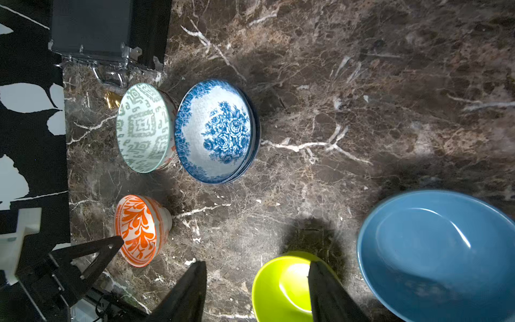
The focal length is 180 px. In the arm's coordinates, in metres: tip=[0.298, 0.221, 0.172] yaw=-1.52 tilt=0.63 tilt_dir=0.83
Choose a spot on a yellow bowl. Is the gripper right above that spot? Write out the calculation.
Yellow bowl: pixel (281, 290)
Going straight down, the gripper lands at: (311, 203)
Offset right in the image ≈ -0.036 m
Offset up in the image ≈ -0.111 m
Image right, in the arm's axes = (cos(yaw), sin(yaw)) = (cos(-1.52), sin(-1.52)) = (0.051, -0.999)
Image up, in the arm's axes = (-sin(yaw), cos(yaw)) = (0.999, 0.051)
Move = offset right × image right + offset up × image up = -0.036 × (0.051, -0.999) + (-0.111) × (0.999, 0.051) = (-0.113, 0.030) m
New position = tip + move = (0.298, 0.221) + (-0.113, 0.030) = (0.185, 0.251) m
Distance to move = √((-0.113)² + 0.030²) = 0.117 m
Lined up (within 0.02 m)? 0.117 ≥ 0.02, so no
